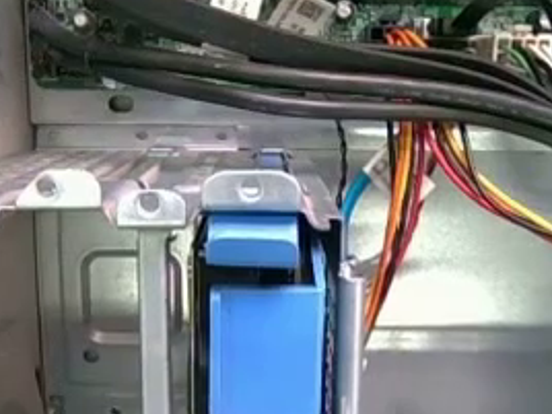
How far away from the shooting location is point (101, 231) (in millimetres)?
305

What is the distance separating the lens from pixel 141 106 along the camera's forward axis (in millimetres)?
291

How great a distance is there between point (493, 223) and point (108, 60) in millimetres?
160

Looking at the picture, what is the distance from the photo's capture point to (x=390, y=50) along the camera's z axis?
0.22m

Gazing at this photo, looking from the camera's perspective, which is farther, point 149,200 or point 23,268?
point 23,268

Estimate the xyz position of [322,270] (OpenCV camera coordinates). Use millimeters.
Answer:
(9, 13, 158)

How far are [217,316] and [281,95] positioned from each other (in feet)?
0.27

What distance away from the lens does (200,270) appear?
14.9 cm

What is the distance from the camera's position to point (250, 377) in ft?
0.50

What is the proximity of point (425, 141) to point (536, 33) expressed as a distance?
2.64 inches

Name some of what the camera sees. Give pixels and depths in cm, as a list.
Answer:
- metal drive cage (95, 182): 14.5 cm

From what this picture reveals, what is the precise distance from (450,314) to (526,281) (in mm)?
32

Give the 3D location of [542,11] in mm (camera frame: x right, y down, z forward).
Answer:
(86, -63, 273)

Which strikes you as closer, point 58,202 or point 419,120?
point 58,202

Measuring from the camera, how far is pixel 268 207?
14.7cm

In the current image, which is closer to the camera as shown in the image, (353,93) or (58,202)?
(58,202)

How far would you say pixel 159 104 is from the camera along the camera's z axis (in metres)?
0.29

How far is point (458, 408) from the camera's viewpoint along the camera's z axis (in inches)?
12.67
